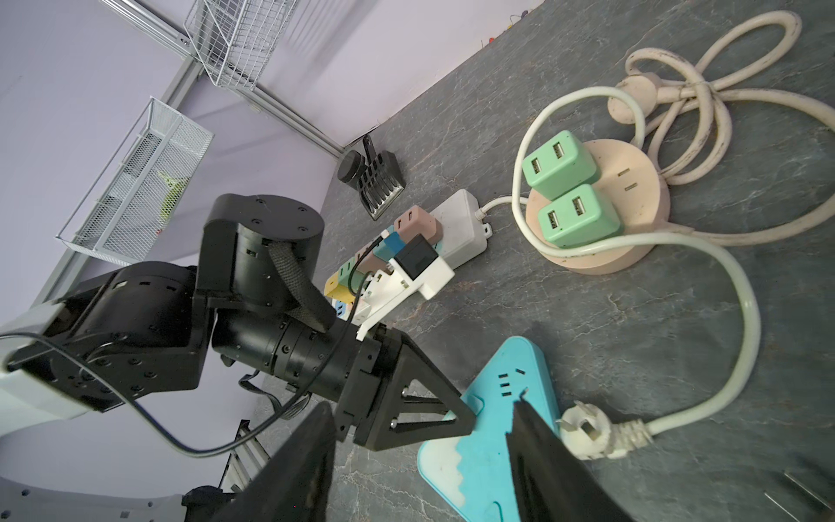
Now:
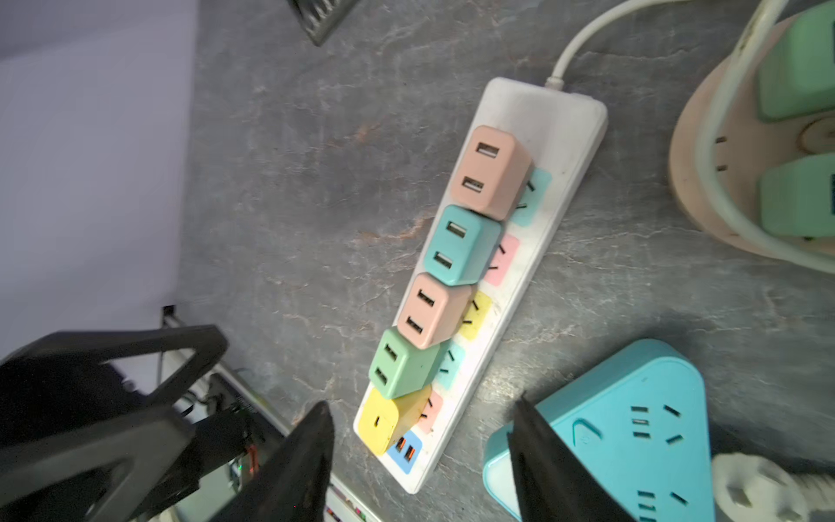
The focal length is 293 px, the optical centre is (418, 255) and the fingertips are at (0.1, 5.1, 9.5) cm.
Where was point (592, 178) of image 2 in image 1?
[508, 254]
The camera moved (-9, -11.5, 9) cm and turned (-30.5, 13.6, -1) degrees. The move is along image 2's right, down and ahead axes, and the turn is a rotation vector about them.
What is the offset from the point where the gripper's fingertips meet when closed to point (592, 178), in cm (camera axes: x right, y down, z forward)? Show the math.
Match in image 1: (508, 254)
Lens distortion: small
With the camera's turn undone = (508, 254) rotated by (30.5, -13.6, 1) degrees = (444, 86)
Disparity in x = 444 - 592 = -148 px
Pixels from centre = 444 - 418 = 26 px
Depth = (focal length * move right - pixels from centre * move ahead) / disparity = (293 * (-9) - 26 * 9) / (-148) = (-2637 - 234) / (-148) = -2871 / (-148) = 19.4 cm
Right of the camera: about 11.5 cm
Down from the camera: about -4.7 cm
Offset = (right, down, depth) - fingertips = (11.5, -4.7, 19.4) - (0.1, 5.1, 9.5) = (11.4, -9.8, 9.9) cm
Is that point where the fingertips would close? no
